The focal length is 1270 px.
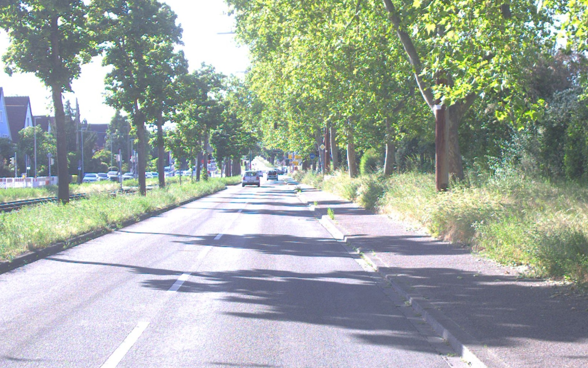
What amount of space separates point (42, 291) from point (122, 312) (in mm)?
2541

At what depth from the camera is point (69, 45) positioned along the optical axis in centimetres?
3331

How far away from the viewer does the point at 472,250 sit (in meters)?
20.9

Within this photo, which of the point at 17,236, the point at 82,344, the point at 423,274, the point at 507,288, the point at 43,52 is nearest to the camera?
the point at 82,344

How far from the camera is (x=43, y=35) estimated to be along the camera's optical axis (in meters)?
31.2

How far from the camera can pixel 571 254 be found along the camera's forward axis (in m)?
15.0

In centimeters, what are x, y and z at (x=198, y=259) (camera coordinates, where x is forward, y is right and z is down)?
(2051, -154, 121)

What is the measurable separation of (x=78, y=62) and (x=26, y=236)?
12.9 meters

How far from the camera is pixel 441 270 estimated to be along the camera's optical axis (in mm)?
17326

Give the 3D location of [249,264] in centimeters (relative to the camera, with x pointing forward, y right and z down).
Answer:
(1935, -68, 122)

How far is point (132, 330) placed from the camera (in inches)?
460

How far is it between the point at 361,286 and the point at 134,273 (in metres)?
3.70

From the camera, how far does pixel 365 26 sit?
121ft

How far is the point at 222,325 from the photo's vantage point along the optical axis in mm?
12042

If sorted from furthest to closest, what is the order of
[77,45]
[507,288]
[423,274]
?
[77,45] → [423,274] → [507,288]

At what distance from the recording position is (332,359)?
10048 millimetres

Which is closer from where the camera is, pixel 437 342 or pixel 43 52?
pixel 437 342

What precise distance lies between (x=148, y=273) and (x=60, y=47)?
14.6m

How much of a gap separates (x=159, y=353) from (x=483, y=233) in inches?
496

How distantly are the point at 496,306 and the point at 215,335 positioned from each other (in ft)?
10.1

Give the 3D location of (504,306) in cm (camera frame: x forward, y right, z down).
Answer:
(1272, 211, 122)

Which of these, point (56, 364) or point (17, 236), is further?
point (17, 236)

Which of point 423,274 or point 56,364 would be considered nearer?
point 56,364
